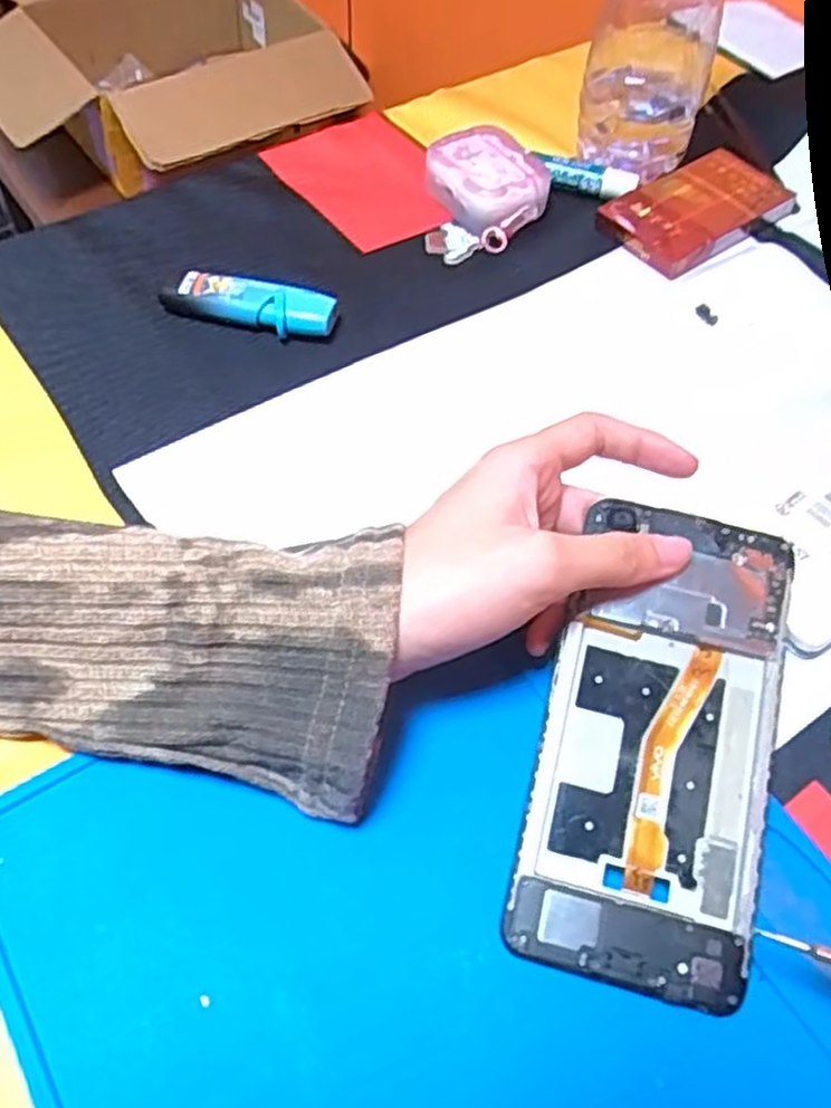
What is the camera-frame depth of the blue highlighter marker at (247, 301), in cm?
39.7
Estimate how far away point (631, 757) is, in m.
0.262
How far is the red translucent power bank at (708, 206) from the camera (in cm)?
45.2
